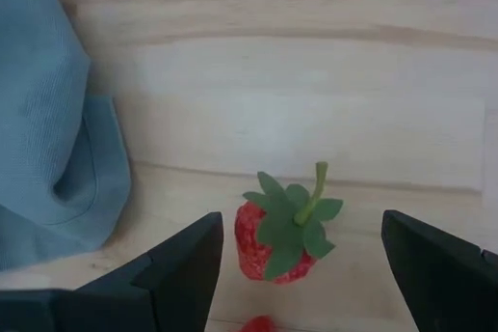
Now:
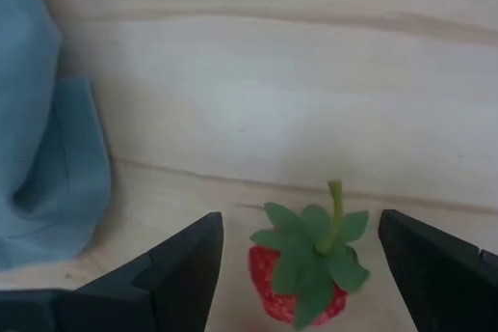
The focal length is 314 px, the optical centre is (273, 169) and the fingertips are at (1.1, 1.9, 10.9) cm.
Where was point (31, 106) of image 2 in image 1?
[66, 116]
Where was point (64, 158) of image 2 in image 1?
[91, 161]
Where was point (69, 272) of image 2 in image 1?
[94, 262]
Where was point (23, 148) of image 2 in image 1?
[61, 149]
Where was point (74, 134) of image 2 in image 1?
[100, 140]
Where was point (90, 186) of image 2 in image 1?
[112, 185]
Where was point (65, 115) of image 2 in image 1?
[92, 125]
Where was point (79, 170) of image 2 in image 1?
[104, 169]
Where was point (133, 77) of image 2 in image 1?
[150, 91]
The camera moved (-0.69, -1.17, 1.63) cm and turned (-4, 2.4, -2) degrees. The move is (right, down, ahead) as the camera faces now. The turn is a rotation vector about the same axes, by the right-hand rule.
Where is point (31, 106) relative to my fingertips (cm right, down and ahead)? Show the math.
Same point in image 1: (66, 116)
Lens distortion: small
Corrected for the turn = (66, 116) rotated by (4, -2.4, 2) degrees = (46, 83)
Shift in y = 83 − 106 = -23 px
Pixels from centre = 83 − 169 = -86 px
Depth = (focal length × move down − pixels from centre × move ahead) / shift = (314 × (-1.17) − (-86) × 1.63) / (-23) = (-367.38 − (-140.18)) / (-23) = -227.2 / (-23) = 9.9 cm
Right of the camera = (x − centre x) × depth / focal length = (31 − 273) × 9.9 / 314 = -7.6 cm
Down from the camera = (y − centre y) × depth / focal length = (106 − 169) × 9.9 / 314 = -2.0 cm
Offset = (right, down, depth) − fingertips = (-7.6, -2.0, 9.9) − (1.1, 1.9, 10.9) = (-8.7, -3.9, -1.0) cm
Between the fingers? no
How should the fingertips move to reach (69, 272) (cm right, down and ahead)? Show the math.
Same point in image 1: (94, 262)
Lens distortion: small
Corrected for the turn = (94, 262) rotated by (4, -2.4, 2) degrees = (77, 234)
Shift in y = 234 − 272 = -38 px
Pixels from centre = 234 − 169 = 65 px
Depth = (focal length × move down − pixels from centre × move ahead) / shift = (314 × (-1.17) − 65 × 1.63) / (-38) = (-367.38 − 105.95) / (-38) = -473.33 / (-38) = 12.5 cm
Right of the camera = (x − centre x) × depth / focal length = (69 − 273) × 12.5 / 314 = -8.1 cm
Down from the camera = (y − centre y) × depth / focal length = (272 − 169) × 12.5 / 314 = 4.1 cm
Offset = (right, down, depth) − fingertips = (-8.1, 4.1, 12.5) − (1.1, 1.9, 10.9) = (-9.2, 2.2, 1.6) cm
Between the fingers? no
